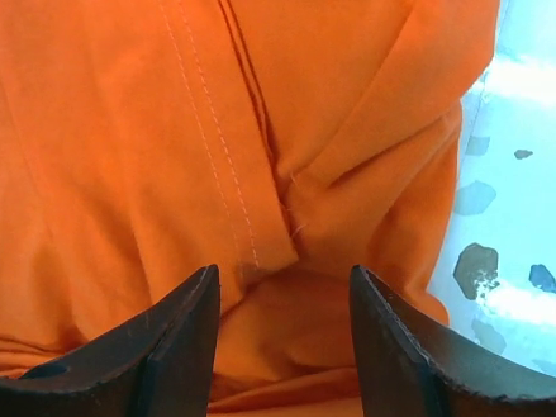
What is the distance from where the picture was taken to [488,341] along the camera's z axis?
165 mm

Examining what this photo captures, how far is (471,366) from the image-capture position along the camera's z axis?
0.246 ft

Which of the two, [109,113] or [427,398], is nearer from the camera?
[427,398]

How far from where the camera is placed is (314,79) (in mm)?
136

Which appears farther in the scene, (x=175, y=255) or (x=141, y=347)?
(x=175, y=255)

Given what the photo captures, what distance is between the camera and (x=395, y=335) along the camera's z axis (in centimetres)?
9.1

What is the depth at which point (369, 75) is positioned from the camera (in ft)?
0.415

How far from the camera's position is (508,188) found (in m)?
0.155

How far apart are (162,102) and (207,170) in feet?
0.088

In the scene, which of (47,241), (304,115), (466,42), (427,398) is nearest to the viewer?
(427,398)

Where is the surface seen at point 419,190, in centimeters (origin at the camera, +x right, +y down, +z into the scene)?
(4.2, -0.5, 14.8)

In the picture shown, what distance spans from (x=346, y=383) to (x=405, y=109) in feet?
0.293

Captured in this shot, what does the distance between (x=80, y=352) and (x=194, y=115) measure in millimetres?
92

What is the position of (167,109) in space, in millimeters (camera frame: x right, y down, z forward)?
(-35, -32, 162)

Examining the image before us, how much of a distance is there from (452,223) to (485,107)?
0.038 metres

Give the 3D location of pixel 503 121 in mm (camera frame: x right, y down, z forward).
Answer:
(69, -27, 151)

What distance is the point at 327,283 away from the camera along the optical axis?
0.530 ft

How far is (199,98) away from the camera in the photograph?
15.8 cm

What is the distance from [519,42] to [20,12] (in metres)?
0.163

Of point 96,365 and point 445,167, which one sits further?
point 445,167

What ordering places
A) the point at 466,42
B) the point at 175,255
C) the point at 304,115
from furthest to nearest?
1. the point at 175,255
2. the point at 304,115
3. the point at 466,42

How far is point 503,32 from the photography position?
14.7 cm

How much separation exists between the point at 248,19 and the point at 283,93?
0.92 inches
